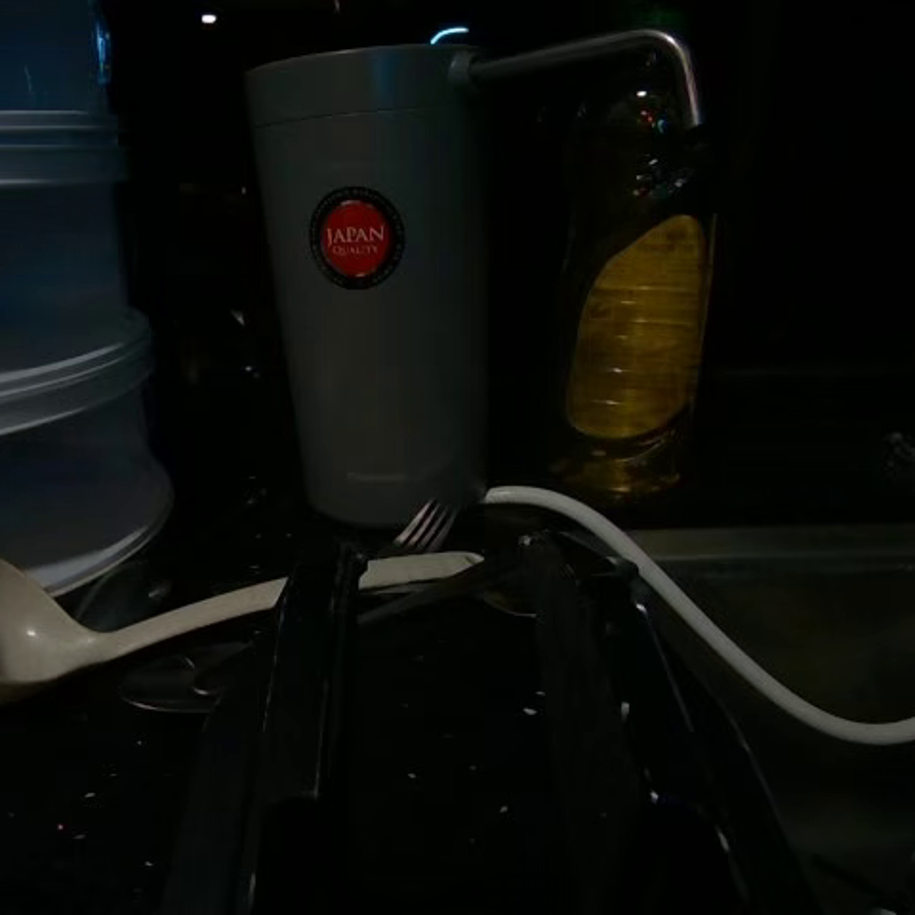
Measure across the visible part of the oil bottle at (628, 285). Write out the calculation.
True size ≈ 8.4 cm
Opposite edges: (561, 279), (708, 292)
Size in the image = √((708 - 561)² + (292 - 279)²) = 148 px
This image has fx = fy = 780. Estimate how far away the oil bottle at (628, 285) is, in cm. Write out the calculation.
Depth = focal length · true size / size in the image = 780 · 8.4 / 148 = 44.3 cm
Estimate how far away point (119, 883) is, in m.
0.228
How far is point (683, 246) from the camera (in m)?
0.441
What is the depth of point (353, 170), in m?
0.361
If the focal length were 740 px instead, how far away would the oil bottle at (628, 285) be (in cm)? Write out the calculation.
Depth = focal length · true size / size in the image = 740 · 8.4 / 148 = 42.0 cm
